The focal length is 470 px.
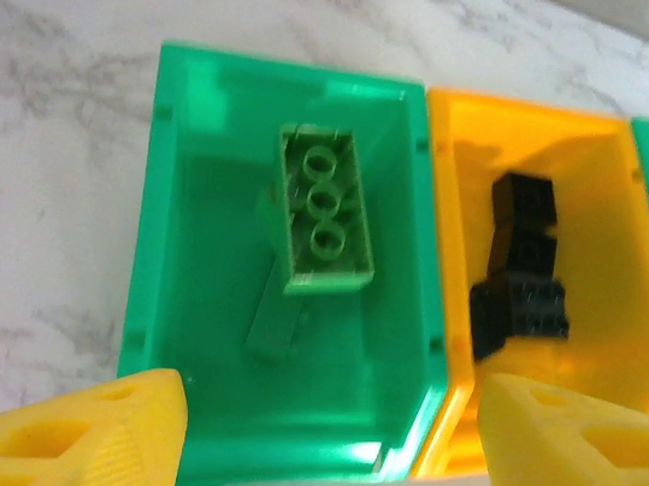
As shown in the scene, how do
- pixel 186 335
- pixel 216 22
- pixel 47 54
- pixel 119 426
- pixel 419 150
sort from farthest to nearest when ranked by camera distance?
1. pixel 216 22
2. pixel 47 54
3. pixel 186 335
4. pixel 419 150
5. pixel 119 426

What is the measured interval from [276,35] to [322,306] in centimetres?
18.0

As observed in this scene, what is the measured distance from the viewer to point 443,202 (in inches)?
8.13

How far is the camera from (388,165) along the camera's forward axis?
236 millimetres

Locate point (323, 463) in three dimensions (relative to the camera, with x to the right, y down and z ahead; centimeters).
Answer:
(0.0, 9.6, 20.2)

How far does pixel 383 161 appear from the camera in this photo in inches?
9.51

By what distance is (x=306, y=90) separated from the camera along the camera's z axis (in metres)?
0.22

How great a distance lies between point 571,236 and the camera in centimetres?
27.1

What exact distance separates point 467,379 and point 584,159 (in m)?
0.15

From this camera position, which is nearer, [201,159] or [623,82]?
[201,159]

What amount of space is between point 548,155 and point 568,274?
0.231 feet

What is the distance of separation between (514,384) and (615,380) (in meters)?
0.19

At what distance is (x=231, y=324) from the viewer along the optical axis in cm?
24.5

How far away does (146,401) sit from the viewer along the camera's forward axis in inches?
3.06

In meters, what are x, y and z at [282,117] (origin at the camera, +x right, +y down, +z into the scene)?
(-0.021, -0.063, 0.236)

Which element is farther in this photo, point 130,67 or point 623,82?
point 623,82

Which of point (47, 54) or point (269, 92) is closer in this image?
point (269, 92)

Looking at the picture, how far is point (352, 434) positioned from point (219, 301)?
0.318 feet

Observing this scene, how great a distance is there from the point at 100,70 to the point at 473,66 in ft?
0.82

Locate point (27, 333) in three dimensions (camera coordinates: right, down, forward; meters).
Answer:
(-0.141, 0.043, 0.221)

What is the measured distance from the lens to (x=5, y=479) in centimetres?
5.9

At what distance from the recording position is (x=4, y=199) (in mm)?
237

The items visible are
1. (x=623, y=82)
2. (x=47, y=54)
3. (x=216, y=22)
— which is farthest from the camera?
(x=623, y=82)
